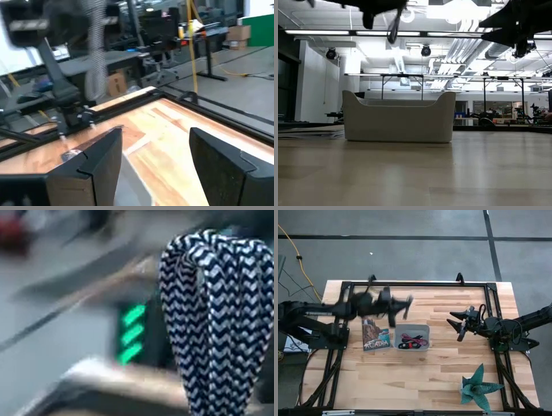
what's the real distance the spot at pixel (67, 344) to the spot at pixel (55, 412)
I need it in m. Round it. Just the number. 2.3
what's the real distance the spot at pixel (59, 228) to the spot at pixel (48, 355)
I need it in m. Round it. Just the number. 2.5
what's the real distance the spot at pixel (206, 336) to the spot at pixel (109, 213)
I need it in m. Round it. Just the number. 4.9
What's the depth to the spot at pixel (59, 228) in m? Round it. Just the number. 5.0
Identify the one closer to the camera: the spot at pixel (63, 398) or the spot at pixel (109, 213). spot at pixel (63, 398)
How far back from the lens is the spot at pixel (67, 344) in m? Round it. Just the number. 3.0
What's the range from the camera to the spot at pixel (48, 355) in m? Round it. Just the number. 2.8
